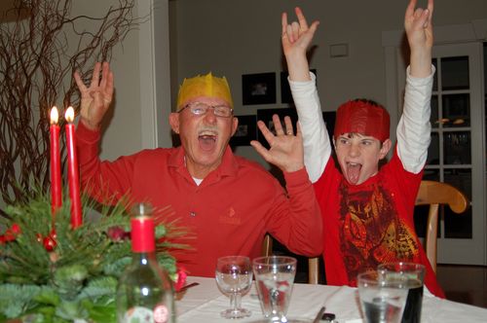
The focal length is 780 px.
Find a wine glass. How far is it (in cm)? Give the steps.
Position in the image: (234, 283)
Opposite edges: (233, 256), (236, 317)
Size in pixels = √((236 - 233)² + (317 - 256)²) = 61 px
Actual size ≈ 12.5 cm
Distance from the camera = focal length · actual size / size in pixels = 780 · 12.5 / 61 = 159.8 cm
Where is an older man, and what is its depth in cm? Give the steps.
Position in the image: (206, 175)
Opposite edges: (81, 111), (320, 233)
Size in pixels = √((320 - 81)² + (233 - 111)²) = 268 px
Actual size ≈ 73.5 cm
Distance from the camera = focal length · actual size / size in pixels = 780 · 73.5 / 268 = 213.9 cm
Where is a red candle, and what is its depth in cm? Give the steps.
Position in the image: (73, 170)
Opposite edges: (69, 107), (77, 227)
Size in pixels = √((77 - 69)² + (227 - 107)²) = 120 px
Actual size ≈ 20.0 cm
Distance from the camera = focal length · actual size / size in pixels = 780 · 20.0 / 120 = 130.0 cm
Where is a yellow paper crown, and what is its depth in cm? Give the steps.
Position in the image: (204, 89)
Opposite edges: (177, 93), (229, 87)
Size in pixels = √((229 - 177)² + (93 - 87)²) = 52 px
Actual size ≈ 14.6 cm
Distance from the camera = focal length · actual size / size in pixels = 780 · 14.6 / 52 = 219.0 cm
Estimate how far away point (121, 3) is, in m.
2.760
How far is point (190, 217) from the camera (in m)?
2.091
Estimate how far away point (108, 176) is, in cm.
219.7
